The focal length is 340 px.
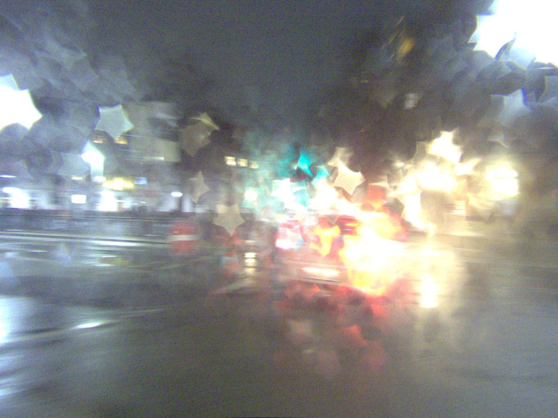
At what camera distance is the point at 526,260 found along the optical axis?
1132cm

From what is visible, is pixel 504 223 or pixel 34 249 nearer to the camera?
pixel 34 249

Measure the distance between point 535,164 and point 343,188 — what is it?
14214mm

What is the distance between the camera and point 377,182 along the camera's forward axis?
109 ft

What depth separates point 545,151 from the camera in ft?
73.6

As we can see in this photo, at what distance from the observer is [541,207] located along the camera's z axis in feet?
73.9

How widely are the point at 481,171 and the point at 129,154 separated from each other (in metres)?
23.5

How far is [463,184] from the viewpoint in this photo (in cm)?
2371

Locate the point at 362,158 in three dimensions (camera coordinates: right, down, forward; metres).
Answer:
(8.29, -4.87, 34.76)

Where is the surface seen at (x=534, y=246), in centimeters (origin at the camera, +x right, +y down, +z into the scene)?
(1190, 168, 1663)

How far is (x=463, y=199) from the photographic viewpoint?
77.8ft

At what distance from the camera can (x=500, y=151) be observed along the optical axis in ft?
75.9

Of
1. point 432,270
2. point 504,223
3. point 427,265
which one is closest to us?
point 432,270

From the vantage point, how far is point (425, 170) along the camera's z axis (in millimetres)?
27361

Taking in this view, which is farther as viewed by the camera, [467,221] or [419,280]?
[467,221]

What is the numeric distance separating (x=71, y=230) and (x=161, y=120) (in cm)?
1521

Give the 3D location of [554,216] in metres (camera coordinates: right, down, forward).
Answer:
(15.79, 0.44, 20.51)

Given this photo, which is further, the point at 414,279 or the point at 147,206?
the point at 414,279

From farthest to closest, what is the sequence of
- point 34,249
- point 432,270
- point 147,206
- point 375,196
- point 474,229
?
point 375,196
point 474,229
point 34,249
point 432,270
point 147,206

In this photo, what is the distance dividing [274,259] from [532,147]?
24.1m

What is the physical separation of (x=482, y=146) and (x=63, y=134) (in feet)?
177

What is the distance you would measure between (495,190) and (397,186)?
8.44 m

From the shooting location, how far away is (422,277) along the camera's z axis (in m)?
7.86
